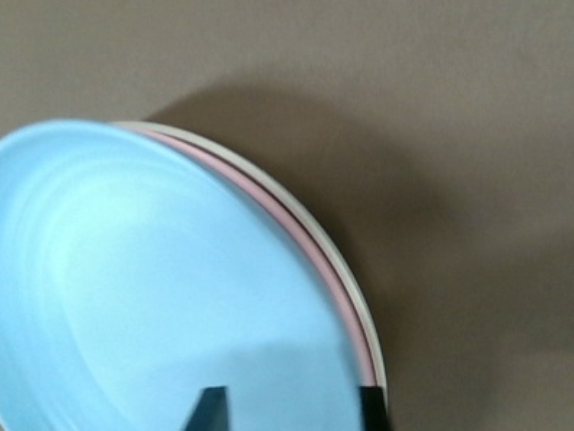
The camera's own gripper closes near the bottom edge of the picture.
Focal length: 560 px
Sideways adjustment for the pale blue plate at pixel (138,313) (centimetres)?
7.0 centimetres left
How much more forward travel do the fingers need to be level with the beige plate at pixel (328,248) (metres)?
0.030 metres
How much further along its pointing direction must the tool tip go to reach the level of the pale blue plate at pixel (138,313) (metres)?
0.078 metres
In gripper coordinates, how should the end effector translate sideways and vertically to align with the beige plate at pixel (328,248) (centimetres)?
1.1 centimetres right and 4.5 centimetres up
